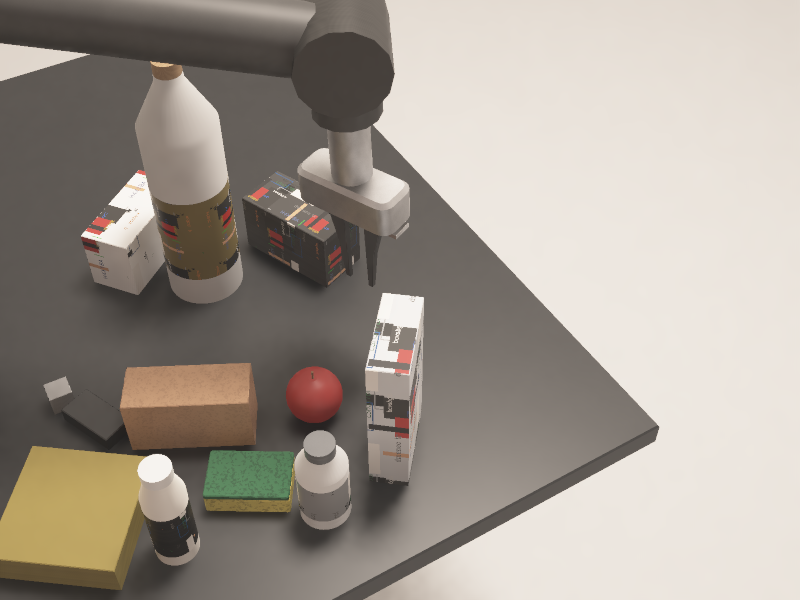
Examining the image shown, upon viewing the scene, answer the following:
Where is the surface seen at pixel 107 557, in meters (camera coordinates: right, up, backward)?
(-0.271, -0.239, -0.973)

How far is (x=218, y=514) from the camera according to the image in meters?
1.047

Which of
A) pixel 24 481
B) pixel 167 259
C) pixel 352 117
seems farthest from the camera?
pixel 167 259

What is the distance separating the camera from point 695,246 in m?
2.373

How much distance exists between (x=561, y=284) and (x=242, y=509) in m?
1.367

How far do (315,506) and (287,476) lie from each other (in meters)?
0.054

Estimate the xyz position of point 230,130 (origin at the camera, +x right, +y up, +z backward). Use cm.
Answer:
(-23.8, 23.8, -147.7)

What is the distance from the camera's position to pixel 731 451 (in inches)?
78.18

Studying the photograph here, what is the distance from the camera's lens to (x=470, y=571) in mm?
1813

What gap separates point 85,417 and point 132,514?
0.151 metres

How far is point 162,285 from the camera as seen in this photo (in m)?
1.267

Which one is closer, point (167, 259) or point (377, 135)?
point (167, 259)

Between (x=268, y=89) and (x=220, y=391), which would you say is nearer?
(x=220, y=391)

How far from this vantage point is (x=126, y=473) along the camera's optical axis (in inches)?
40.84

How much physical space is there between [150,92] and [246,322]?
29.3cm

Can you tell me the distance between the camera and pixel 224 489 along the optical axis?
3.393 feet

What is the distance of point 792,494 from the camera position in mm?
1920
